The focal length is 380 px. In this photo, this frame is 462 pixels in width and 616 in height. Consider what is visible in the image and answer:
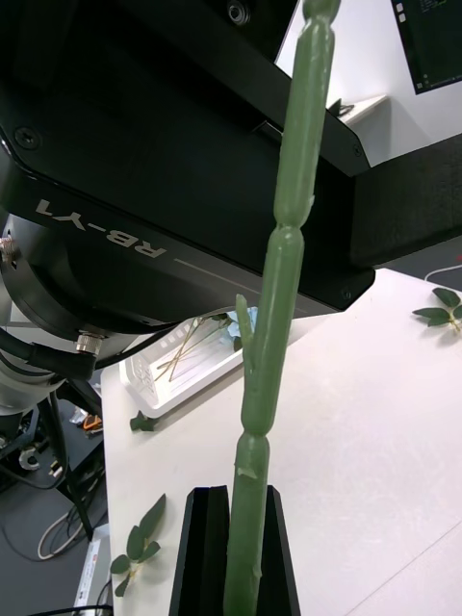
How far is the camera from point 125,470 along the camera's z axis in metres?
0.718

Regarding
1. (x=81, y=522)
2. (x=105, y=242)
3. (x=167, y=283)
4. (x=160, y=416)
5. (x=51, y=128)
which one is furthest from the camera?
(x=81, y=522)

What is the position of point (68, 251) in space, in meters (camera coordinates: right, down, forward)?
(-0.045, -0.017, 0.109)

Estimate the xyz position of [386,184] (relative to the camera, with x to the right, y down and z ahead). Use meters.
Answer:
(0.048, -0.037, 0.112)

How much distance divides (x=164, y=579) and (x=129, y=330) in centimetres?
49.8

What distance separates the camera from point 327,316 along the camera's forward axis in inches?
31.31

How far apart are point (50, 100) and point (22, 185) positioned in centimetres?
1.7

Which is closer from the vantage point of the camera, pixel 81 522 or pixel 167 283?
pixel 167 283

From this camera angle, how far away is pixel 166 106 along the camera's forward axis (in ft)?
0.280

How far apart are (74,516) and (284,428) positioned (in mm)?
1619

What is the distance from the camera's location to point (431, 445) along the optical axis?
47.3cm

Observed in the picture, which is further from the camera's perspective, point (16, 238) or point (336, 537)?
point (336, 537)

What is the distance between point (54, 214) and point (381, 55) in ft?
9.187

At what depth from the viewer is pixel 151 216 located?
81mm

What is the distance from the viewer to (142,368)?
0.911 meters

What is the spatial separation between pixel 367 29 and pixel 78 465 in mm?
2883

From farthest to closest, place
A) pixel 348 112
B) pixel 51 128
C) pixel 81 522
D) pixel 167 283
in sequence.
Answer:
pixel 348 112 > pixel 81 522 > pixel 167 283 > pixel 51 128

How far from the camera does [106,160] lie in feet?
0.251

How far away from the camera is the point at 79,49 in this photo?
0.076 metres

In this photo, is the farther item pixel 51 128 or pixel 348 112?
pixel 348 112

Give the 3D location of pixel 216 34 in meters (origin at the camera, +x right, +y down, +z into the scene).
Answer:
(-0.003, -0.068, 0.093)

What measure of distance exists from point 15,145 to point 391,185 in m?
0.097

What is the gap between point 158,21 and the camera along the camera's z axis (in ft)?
0.273
